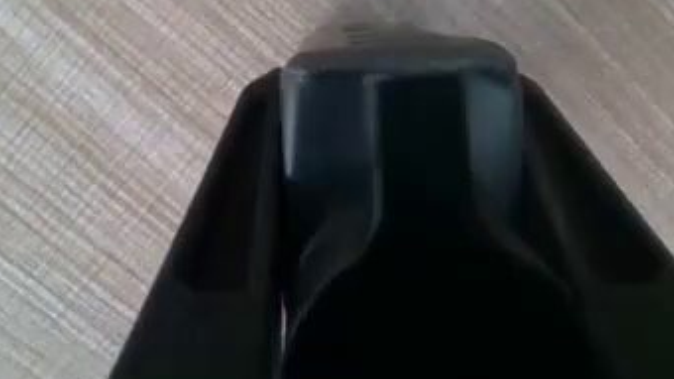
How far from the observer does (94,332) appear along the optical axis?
19.1cm

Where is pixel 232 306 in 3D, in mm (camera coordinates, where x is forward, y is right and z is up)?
(79, -13, -14)

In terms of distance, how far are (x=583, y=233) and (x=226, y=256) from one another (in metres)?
0.049

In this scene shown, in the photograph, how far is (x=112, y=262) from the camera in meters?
0.185

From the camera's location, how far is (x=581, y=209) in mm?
93

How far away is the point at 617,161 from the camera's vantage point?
18.6 centimetres

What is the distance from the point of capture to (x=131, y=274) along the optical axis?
0.612 feet

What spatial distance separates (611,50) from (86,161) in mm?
150

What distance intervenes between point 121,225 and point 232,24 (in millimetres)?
65

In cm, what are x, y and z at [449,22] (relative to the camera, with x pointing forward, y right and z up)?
(17.4, 3.1, 4.6)

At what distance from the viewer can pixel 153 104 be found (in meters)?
0.175

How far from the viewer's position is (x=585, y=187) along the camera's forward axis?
9.8 cm

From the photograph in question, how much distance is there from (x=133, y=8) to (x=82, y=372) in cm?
10.7

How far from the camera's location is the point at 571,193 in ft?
0.315

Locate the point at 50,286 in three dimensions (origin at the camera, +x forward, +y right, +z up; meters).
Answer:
(0.186, -0.082, -0.028)

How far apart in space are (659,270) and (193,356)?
59mm

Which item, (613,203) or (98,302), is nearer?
(613,203)

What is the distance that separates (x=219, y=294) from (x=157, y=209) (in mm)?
108

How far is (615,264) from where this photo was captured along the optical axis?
85 mm
